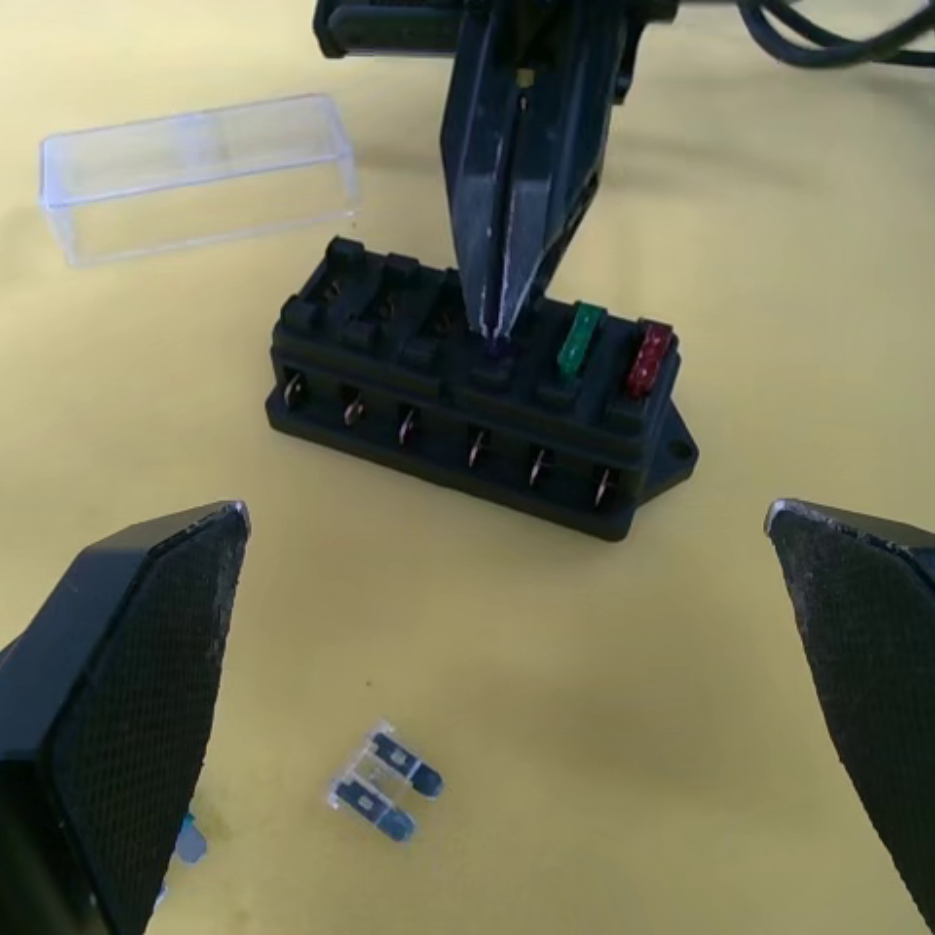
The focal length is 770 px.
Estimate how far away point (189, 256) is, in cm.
22.8
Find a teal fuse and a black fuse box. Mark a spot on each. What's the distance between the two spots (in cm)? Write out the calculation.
Teal fuse: pixel (589, 316), depth ≈ 16.2 cm
Black fuse box: pixel (386, 378), depth ≈ 17.0 cm
Gap in the image plane ≈ 4.5 cm
Depth gap = 17.0 − 16.2 = 0.8 cm
Distance = √(gap in the image plane² + depth gap²) = √(4.5² + 0.8²) = 4.6 cm
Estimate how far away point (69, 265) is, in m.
0.228
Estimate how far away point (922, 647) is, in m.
0.070
